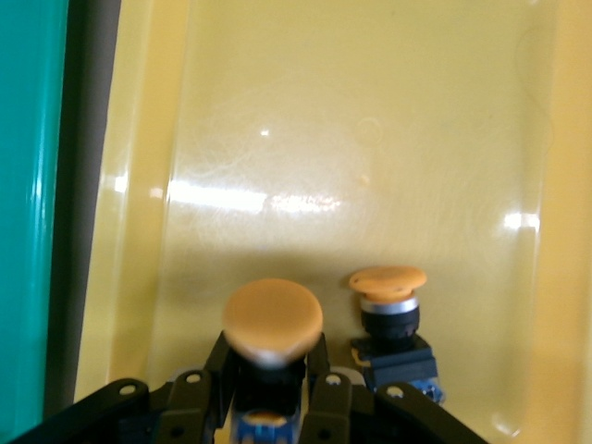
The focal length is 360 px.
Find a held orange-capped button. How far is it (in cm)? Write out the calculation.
Location: (273, 320)
Edge pixels: (239, 353), (305, 287)
Apparent span = √((305 − 239)² + (353 − 287)²) = 93 px
True span ≈ 3.8 cm
Depth = focal length × true span / apparent span = 360 × 3.8 / 93 = 14.7 cm
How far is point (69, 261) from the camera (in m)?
0.185
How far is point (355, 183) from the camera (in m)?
0.204
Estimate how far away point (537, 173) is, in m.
0.212
